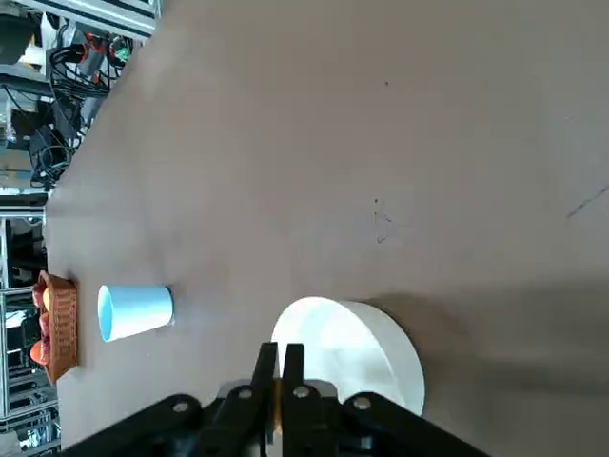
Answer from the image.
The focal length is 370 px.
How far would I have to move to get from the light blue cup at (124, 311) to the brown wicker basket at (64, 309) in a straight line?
26.6 in
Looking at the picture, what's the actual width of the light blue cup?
2.4 in
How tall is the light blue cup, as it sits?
3.3 in
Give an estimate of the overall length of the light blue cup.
4.0 in
